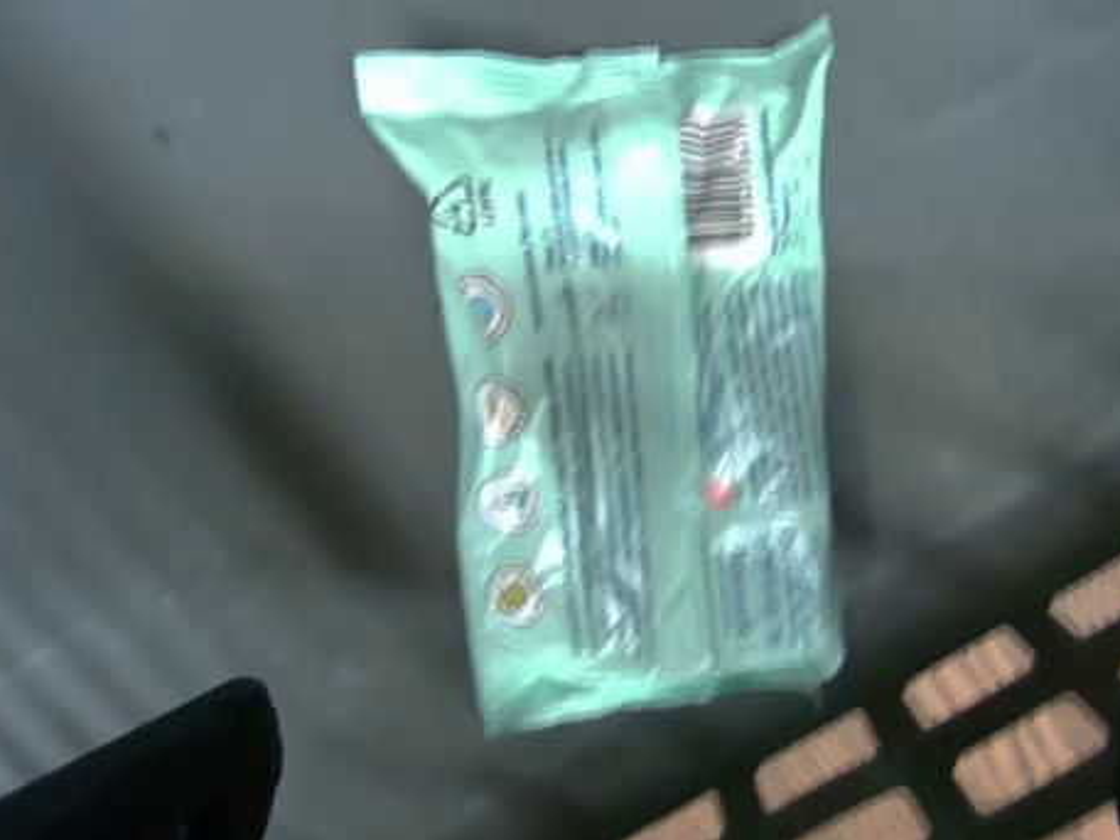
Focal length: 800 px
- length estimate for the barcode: 2 cm.
